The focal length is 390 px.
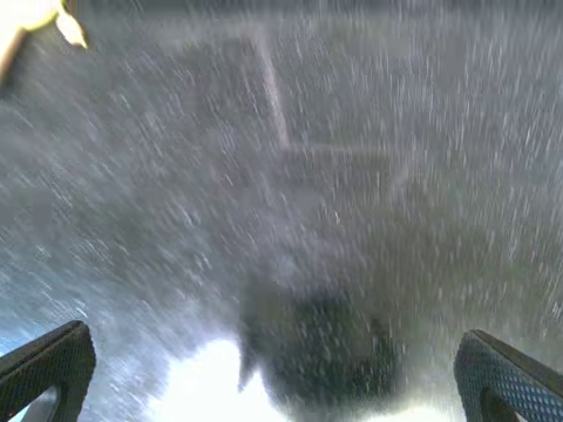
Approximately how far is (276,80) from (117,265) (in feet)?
0.437

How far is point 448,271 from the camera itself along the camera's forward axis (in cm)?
18.2

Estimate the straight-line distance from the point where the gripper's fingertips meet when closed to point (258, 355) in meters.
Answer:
0.090

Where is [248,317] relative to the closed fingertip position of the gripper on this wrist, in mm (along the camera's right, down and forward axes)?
(-15, 20, 87)

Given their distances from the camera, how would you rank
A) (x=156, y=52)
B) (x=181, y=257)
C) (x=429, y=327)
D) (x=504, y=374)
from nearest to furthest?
(x=504, y=374) < (x=429, y=327) < (x=181, y=257) < (x=156, y=52)

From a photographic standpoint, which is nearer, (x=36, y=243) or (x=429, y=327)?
(x=429, y=327)

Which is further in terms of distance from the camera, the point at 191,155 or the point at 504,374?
the point at 191,155

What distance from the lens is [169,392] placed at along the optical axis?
180mm

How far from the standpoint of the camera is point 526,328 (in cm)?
17.2

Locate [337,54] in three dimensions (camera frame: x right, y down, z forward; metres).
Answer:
(0.031, -0.088, 0.218)

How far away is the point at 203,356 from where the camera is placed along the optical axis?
0.183 metres

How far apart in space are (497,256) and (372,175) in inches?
2.75

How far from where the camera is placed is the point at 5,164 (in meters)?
0.224

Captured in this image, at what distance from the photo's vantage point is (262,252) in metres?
0.193

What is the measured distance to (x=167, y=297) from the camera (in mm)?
192

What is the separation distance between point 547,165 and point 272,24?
0.545 feet

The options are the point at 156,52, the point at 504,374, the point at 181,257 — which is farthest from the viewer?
the point at 156,52

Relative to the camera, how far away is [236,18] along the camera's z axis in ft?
0.757

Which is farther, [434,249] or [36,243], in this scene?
[36,243]

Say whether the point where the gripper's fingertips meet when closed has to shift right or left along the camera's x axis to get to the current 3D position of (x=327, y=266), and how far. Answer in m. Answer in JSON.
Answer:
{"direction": "right", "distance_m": 0.024}

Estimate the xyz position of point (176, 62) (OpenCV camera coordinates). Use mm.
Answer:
(-62, -88, 227)

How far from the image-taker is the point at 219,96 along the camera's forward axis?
8.60 inches

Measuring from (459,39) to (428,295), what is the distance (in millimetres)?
141

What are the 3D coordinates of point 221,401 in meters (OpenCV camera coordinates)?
(-0.028, 0.089, 0.177)

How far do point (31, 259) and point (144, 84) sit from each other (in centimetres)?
11.7

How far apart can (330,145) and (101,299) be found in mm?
144

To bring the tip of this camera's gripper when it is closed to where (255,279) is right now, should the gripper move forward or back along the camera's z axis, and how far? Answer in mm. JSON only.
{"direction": "forward", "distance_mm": 91}
